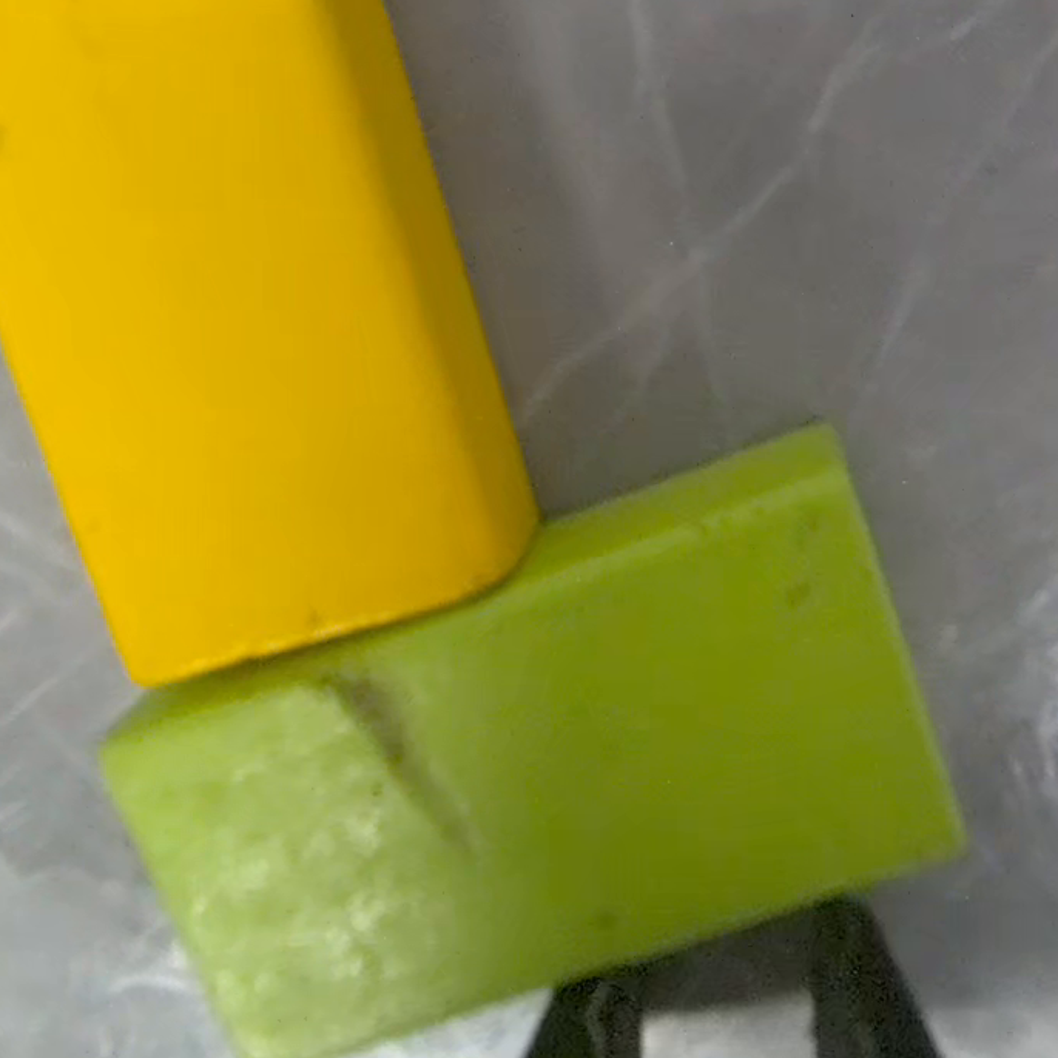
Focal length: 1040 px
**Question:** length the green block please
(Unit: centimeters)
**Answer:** Approximately 5.9 cm

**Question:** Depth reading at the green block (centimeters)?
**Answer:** Approximately 7.7 cm

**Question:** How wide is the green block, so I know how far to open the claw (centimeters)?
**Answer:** Approximately 3.0 cm

